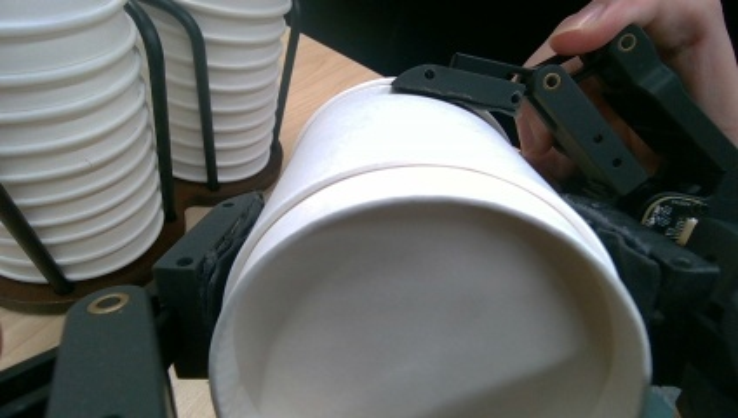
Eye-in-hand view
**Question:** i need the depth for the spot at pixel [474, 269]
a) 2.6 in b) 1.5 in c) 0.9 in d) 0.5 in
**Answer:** a)

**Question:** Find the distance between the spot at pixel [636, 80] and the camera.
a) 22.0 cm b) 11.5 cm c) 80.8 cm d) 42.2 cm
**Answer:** b)

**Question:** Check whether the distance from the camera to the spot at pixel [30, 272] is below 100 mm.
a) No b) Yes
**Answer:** a)

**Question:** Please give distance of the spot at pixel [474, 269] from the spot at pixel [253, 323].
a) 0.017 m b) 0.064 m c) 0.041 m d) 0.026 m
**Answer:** c)

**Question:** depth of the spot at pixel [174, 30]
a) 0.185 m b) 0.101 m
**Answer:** a)

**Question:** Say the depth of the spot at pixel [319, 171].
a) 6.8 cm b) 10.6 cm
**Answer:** a)

